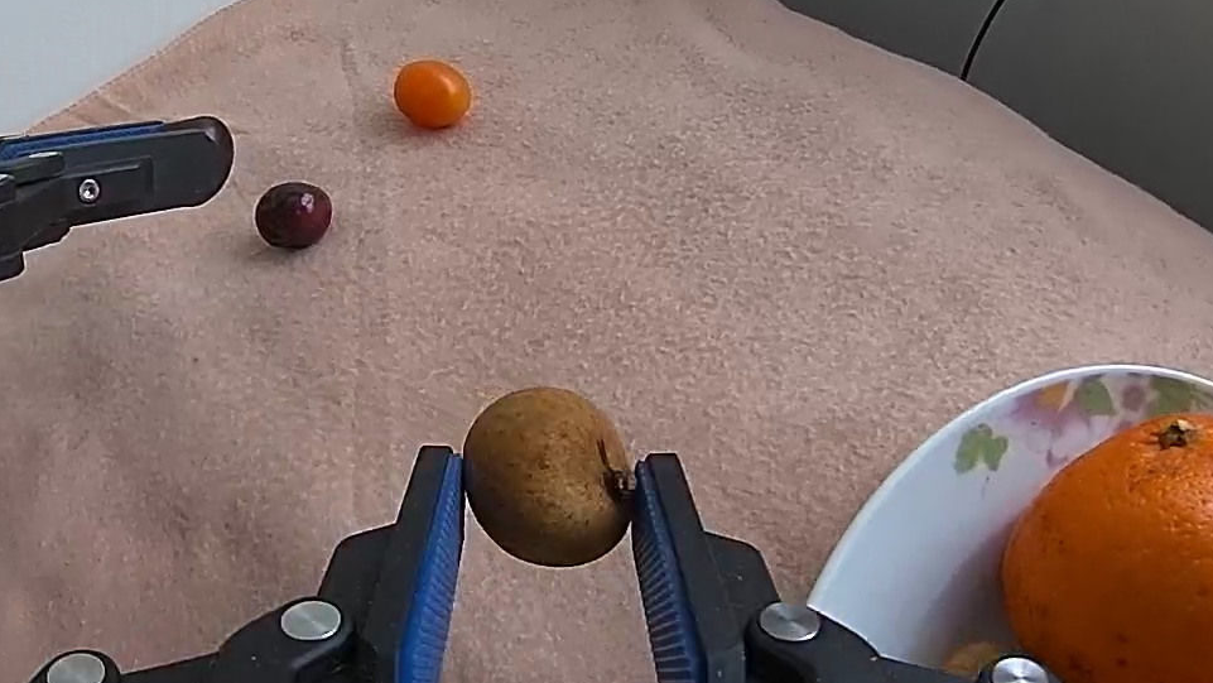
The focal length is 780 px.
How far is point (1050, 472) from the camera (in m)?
0.14
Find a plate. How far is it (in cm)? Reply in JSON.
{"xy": [909, 576], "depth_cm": 13.6}
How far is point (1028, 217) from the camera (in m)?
0.22
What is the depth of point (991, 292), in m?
0.20
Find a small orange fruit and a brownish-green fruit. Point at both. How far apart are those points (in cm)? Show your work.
Small orange fruit: at (432, 92), depth ≈ 26.9 cm
Brownish-green fruit: at (544, 457), depth ≈ 11.4 cm
Difference in the image plane ≈ 10.0 cm
Depth difference = 26.9 − 11.4 = 15.5 cm
Distance = √(difference in the image plane² + depth difference²) = √(10.0² + 15.5²) = 18.4 cm
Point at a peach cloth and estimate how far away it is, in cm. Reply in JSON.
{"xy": [706, 212], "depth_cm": 23.5}
